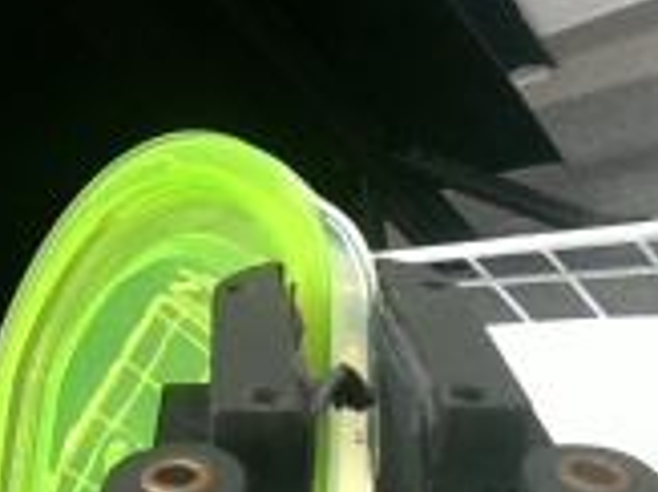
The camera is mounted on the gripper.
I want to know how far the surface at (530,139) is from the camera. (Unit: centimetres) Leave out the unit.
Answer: 152.1
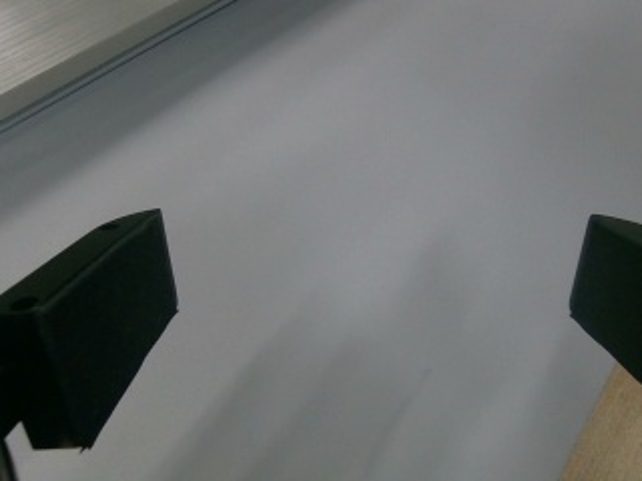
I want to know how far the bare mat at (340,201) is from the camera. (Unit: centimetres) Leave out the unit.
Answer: 17.1
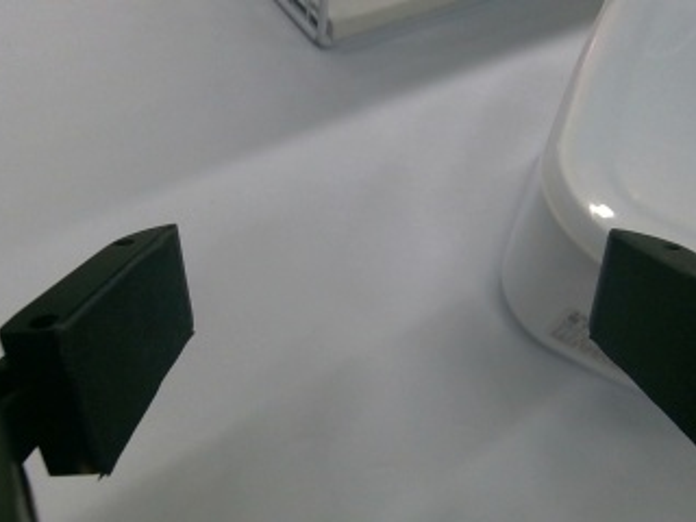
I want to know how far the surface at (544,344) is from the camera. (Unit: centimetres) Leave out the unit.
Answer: 15.3
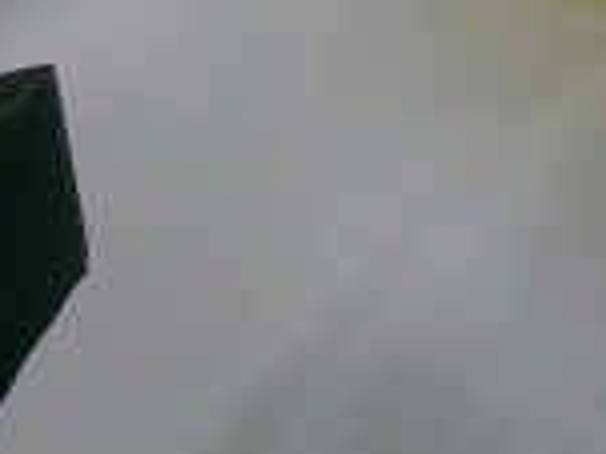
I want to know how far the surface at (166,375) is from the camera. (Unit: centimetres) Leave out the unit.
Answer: 14.9
